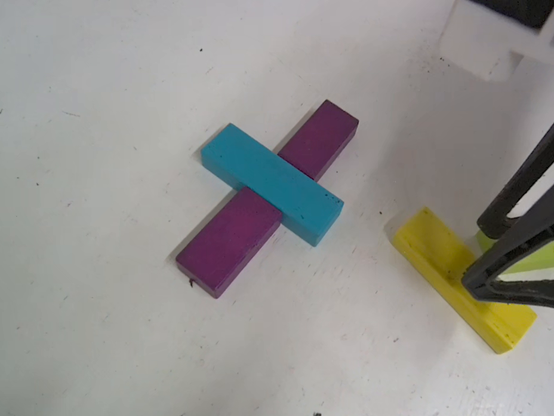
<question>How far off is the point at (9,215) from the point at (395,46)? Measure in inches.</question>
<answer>Best guess: 11.9 in.</answer>
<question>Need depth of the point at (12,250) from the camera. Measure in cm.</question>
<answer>23.4 cm, roughly.</answer>
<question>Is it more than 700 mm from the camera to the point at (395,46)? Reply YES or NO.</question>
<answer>NO</answer>
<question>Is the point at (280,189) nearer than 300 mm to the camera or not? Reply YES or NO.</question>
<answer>YES</answer>
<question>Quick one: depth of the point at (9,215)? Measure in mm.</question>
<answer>Roughly 244 mm from the viewpoint.</answer>
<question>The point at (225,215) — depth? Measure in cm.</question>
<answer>The depth is 23.6 cm.</answer>
